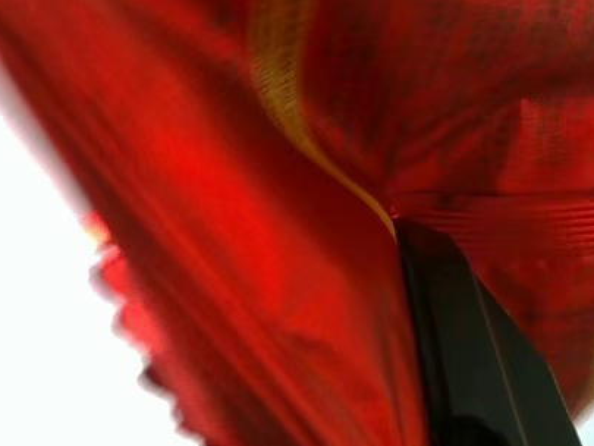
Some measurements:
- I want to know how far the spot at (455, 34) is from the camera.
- 8.5 centimetres.
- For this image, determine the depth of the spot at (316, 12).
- 7.7 centimetres.
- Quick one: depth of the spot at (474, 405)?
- 6.4 centimetres.
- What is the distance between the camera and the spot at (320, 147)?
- 8.0 centimetres.
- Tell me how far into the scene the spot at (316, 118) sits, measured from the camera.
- 8.1 centimetres.
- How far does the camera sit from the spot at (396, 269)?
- 7.7 centimetres.
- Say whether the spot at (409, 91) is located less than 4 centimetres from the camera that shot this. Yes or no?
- No.
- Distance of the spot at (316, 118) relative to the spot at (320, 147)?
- 0.5 centimetres.
